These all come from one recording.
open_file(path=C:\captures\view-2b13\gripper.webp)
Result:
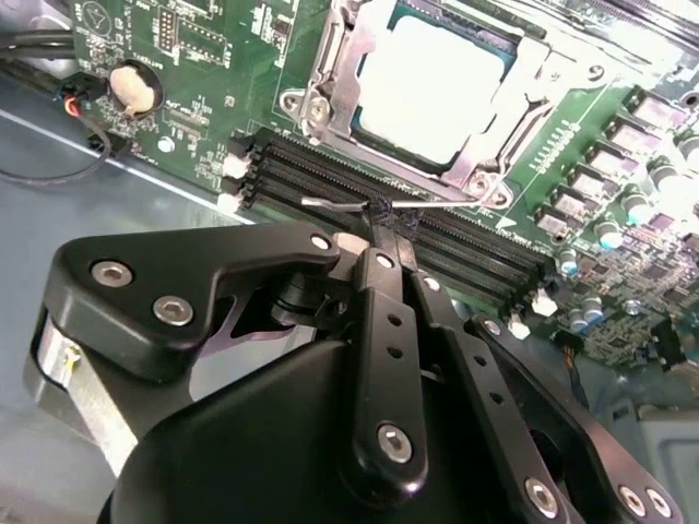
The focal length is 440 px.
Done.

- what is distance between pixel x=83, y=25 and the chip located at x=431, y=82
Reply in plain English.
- The straight-line distance between pixel x=83, y=25 and the chip located at x=431, y=82 is 0.14 m.
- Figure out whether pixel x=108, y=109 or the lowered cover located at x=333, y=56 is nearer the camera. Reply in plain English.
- Between the lowered cover located at x=333, y=56 and pixel x=108, y=109, the one that comes first in depth is the lowered cover located at x=333, y=56.
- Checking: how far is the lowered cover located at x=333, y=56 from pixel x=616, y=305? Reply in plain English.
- The 3D distance between the lowered cover located at x=333, y=56 and pixel x=616, y=305 comes to 0.17 m.
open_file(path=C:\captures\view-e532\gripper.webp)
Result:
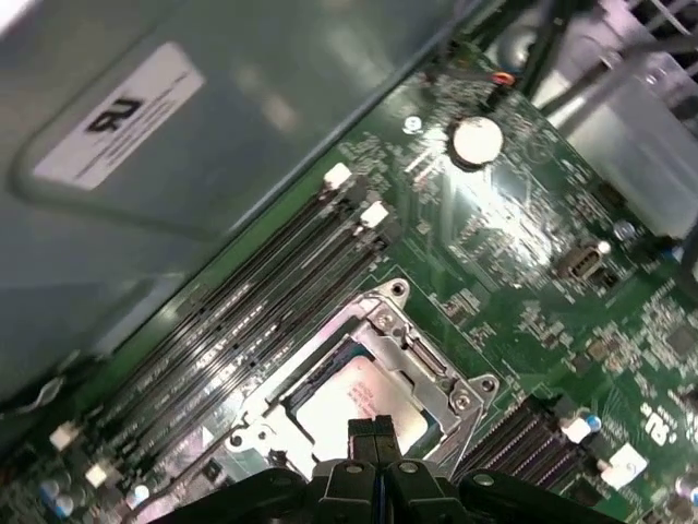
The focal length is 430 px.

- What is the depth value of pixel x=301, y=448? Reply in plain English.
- Relative to the camera, pixel x=301, y=448 sits at a depth of 0.18 m.
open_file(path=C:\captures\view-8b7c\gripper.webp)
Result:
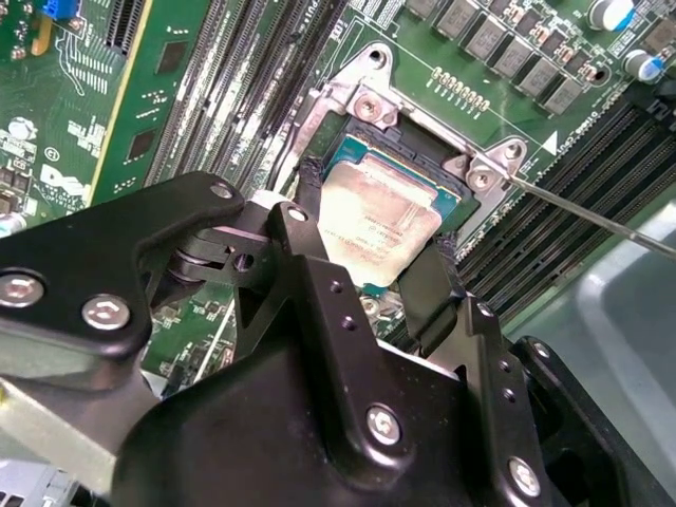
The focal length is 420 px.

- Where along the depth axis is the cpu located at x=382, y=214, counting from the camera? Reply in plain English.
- Seen from the camera, the cpu located at x=382, y=214 lies at a depth of 0.14 m.
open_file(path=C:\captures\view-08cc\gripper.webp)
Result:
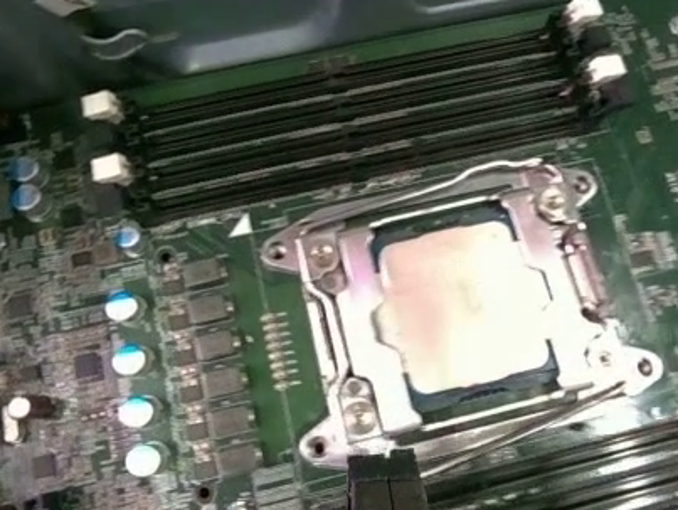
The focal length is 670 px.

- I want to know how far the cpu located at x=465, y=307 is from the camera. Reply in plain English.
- Measured from the camera, the cpu located at x=465, y=307 is 0.18 m away.
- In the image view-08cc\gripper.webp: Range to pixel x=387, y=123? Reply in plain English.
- The estimated depth of pixel x=387, y=123 from the camera is 0.20 m.
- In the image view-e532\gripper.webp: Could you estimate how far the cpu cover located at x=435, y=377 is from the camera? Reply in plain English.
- The distance between the lens and the cpu cover located at x=435, y=377 is 0.18 m.
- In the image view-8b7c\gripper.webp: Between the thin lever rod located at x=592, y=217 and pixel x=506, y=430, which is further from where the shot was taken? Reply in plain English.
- Comparing the thin lever rod located at x=592, y=217 and pixel x=506, y=430, the more distant object is the thin lever rod located at x=592, y=217.
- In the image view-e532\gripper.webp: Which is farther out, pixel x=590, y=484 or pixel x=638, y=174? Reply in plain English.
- Between pixel x=590, y=484 and pixel x=638, y=174, the more distant from the lens is pixel x=638, y=174.
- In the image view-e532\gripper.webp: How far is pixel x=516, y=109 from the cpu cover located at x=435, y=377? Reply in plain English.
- The vector from pixel x=516, y=109 to the cpu cover located at x=435, y=377 has a length of 0.12 m.
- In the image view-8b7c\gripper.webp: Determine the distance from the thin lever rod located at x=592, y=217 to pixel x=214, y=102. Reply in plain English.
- The thin lever rod located at x=592, y=217 and pixel x=214, y=102 sit about 0.12 m from each other.
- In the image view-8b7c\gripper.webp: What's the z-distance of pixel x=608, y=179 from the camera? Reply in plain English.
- The distance from the camera to pixel x=608, y=179 is 0.15 m.
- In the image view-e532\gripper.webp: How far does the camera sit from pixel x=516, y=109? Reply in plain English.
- The depth at pixel x=516, y=109 is 0.18 m.
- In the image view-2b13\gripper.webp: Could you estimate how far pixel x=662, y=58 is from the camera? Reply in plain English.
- Along the camera's viewing axis, pixel x=662, y=58 is 0.13 m out.
